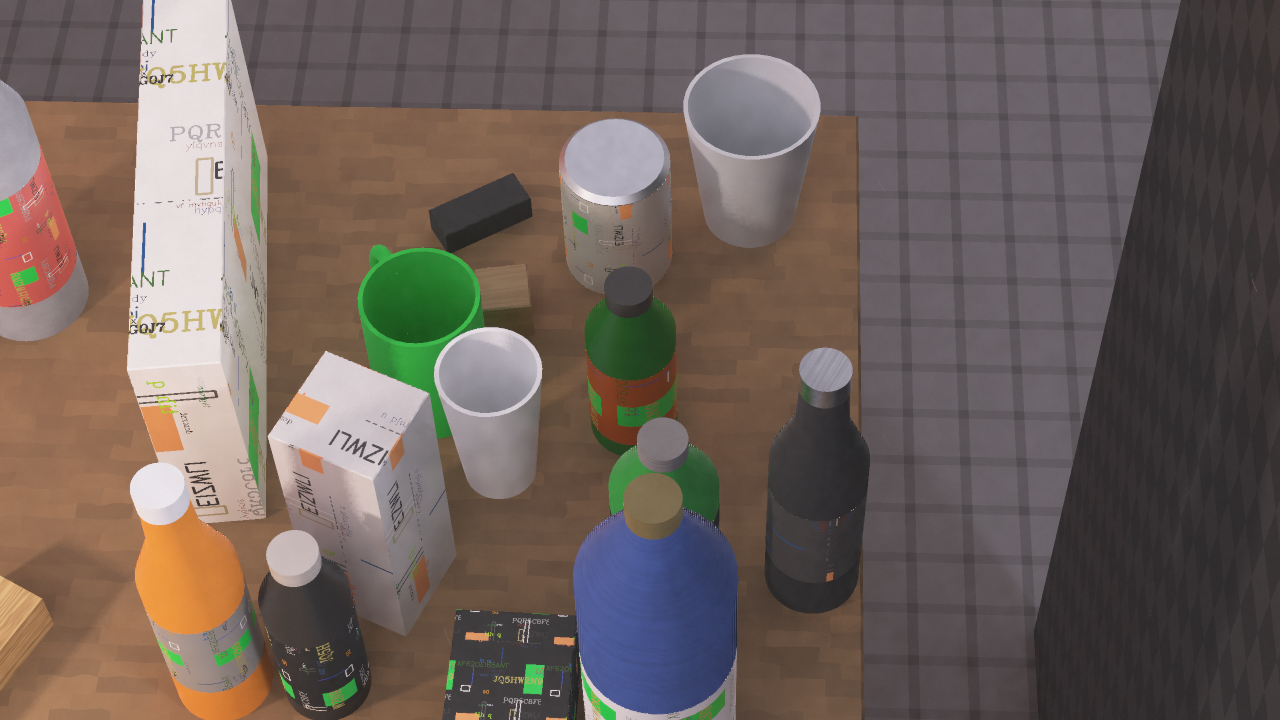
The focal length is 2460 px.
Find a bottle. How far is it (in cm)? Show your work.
Pixel: (817, 491)
Endpoints: (768, 478), (867, 483)
Apparent size = √((867 − 768)² + (483 − 478)²) = 99 px
Actual size ≈ 5.8 cm
Distance = focal length × actual size ÷ apparent size = 2460 × 5.8 ÷ 99 = 144.1 cm
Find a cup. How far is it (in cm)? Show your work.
Pixel: (490, 386)
Endpoints: (445, 413), (539, 413)
Apparent size = 539 − 445 = 94 px
Actual size ≈ 5.9 cm
Distance = focal length × actual size ÷ apparent size = 2460 × 5.9 ÷ 94 = 154.4 cm
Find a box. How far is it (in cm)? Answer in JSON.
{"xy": [200, 258], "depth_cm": 149.7}
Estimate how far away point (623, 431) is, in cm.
159.8
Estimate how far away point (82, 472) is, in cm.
162.6
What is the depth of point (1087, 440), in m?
2.093
